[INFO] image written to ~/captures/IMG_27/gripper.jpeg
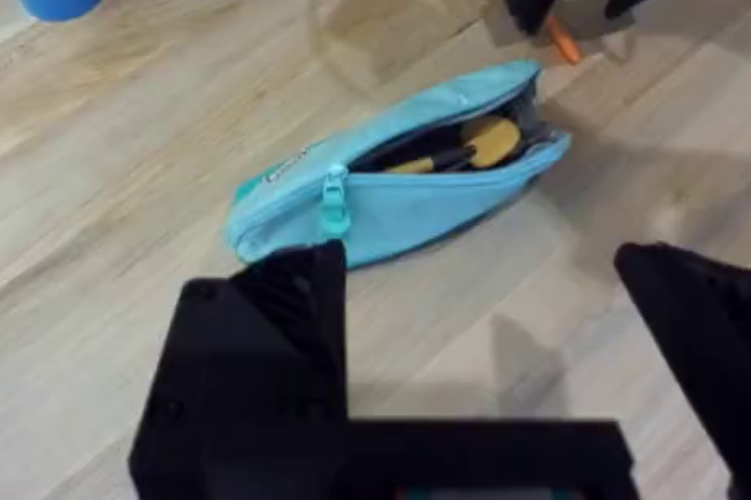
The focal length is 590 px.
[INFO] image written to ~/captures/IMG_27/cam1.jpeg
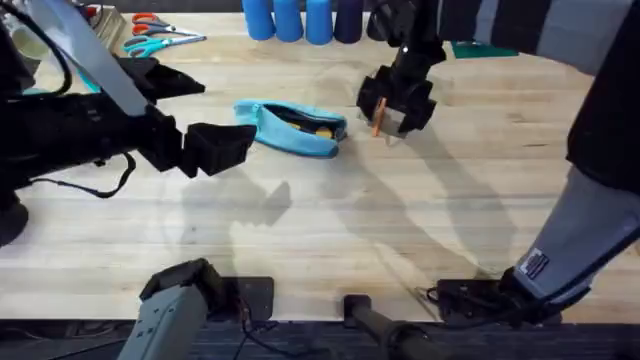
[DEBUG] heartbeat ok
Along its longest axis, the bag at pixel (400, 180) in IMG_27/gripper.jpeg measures 23.2 cm.
